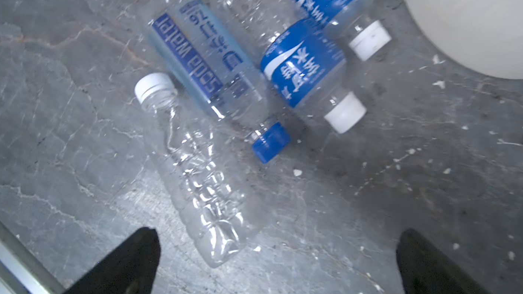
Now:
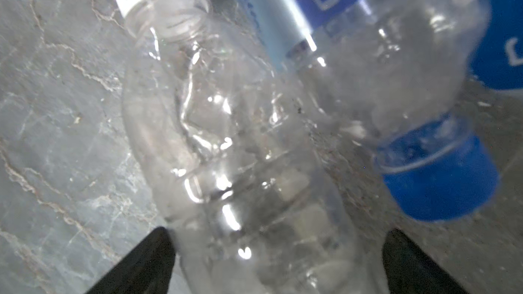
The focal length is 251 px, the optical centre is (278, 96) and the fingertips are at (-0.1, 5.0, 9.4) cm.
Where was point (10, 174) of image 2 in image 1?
[80, 188]
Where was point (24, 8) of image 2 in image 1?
[87, 104]
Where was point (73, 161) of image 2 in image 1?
[113, 176]
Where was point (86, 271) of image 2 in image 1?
[122, 234]
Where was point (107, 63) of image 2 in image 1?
[129, 124]
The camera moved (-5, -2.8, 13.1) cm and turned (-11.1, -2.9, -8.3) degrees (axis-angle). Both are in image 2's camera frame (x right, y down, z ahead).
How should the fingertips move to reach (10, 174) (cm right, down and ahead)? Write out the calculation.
Same point in image 1: (80, 188)
Lens distortion: small
Corrected for the turn = (80, 188) rotated by (11.1, 2.9, 8.3) degrees = (100, 108)
Parallax in x = 100 - 10 = 90 px
Pixels from centre = 100 - 278 = -178 px
Depth = (focal length * move right - pixels from centre * move ahead) / parallax = (251 * (-5) - (-178) * 13.1) / 90 = (-1255 - (-2331.8)) / 90 = 1076.8 / 90 = 12.0 cm
Right of the camera ≈ -12.9 cm
Down from the camera ≈ 3.5 cm
Offset = (right, down, depth) - fingertips = (-12.9, 3.5, 12.0) - (-0.1, 5.0, 9.4) = (-12.8, -1.5, 2.6) cm
Between the fingers? no
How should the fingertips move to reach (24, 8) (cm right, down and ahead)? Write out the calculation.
Same point in image 1: (87, 104)
Lens distortion: small
Corrected for the turn = (87, 104) rotated by (11.1, 2.9, 8.3) degrees = (107, 29)
Parallax in x = 107 - 24 = 83 px
Pixels from centre = 107 - 278 = -171 px
Depth = (focal length * move right - pixels from centre * move ahead) / parallax = (251 * (-5) - (-171) * 13.1) / 83 = (-1255 - (-2240.1)) / 83 = 985.1 / 83 = 11.9 cm
Right of the camera ≈ -12.1 cm
Down from the camera ≈ -3.9 cm
Offset = (right, down, depth) - fingertips = (-12.1, -3.9, 11.9) - (-0.1, 5.0, 9.4) = (-12.0, -8.9, 2.5) cm
Between the fingers? no
